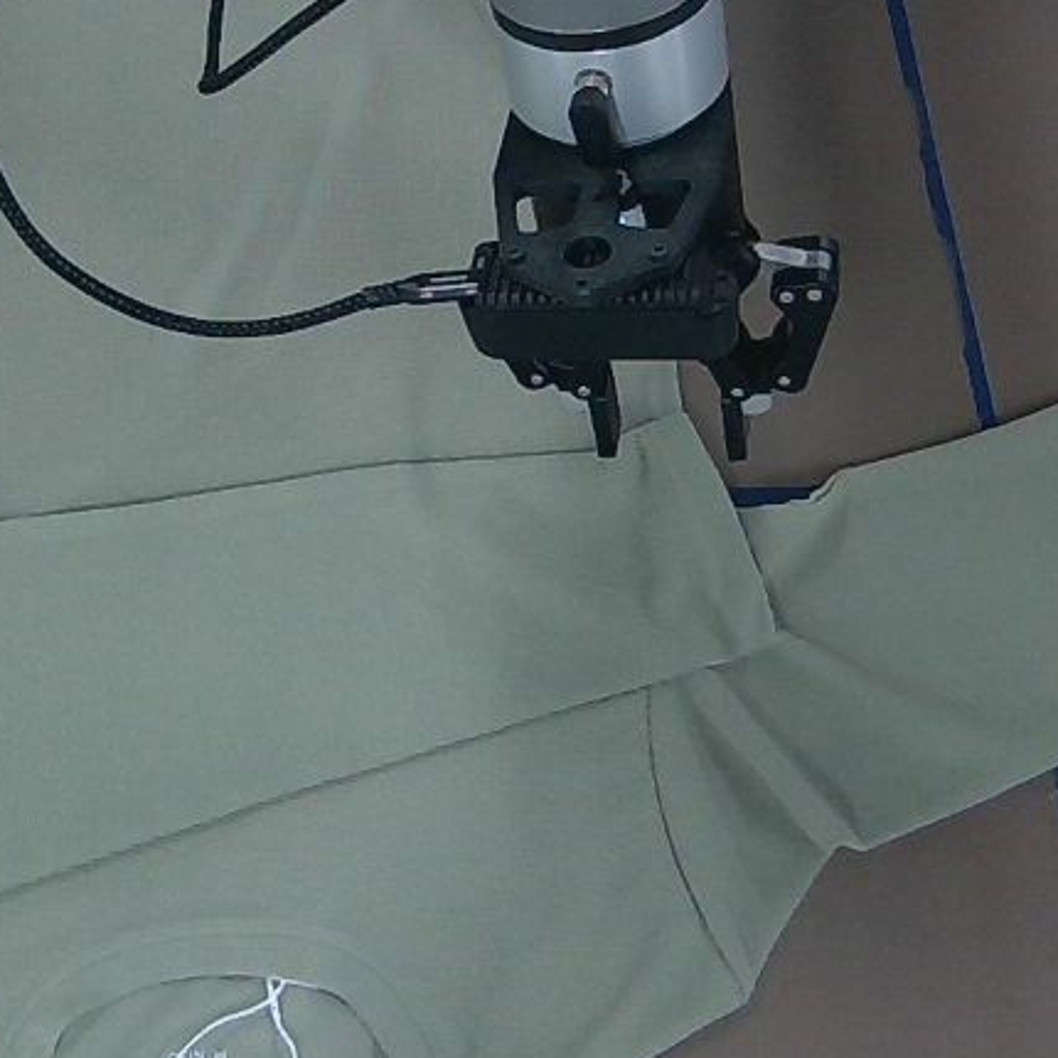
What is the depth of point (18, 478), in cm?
83.2
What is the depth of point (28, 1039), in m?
0.728
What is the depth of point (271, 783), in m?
0.775
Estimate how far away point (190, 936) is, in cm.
75.1
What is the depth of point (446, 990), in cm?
74.5
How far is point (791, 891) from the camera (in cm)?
77.1
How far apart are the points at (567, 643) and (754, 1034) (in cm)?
18.6
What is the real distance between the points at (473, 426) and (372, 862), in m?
0.216
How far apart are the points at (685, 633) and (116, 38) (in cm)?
43.9
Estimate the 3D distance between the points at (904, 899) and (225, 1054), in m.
0.313
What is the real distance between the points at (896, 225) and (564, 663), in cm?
31.1
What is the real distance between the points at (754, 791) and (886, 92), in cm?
40.3
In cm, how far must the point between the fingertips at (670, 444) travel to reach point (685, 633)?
15.1
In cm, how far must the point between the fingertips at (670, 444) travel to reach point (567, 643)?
15.2
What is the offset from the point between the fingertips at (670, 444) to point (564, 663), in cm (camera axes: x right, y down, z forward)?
-2.9, 11.3, 10.5
